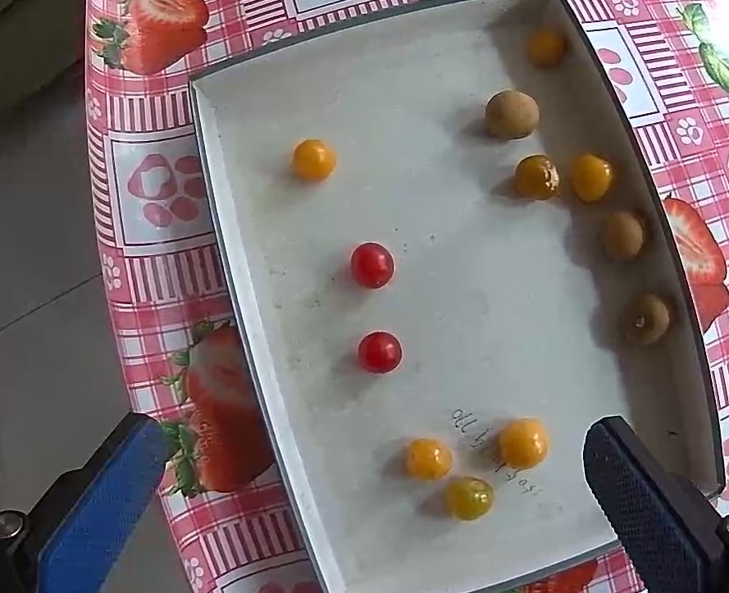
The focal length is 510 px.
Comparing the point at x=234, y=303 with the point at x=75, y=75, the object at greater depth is the point at x=75, y=75.
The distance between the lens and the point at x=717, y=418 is 20.1 cm.
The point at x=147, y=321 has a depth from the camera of 23.9 cm.
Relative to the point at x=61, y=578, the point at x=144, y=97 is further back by 20.1 cm.
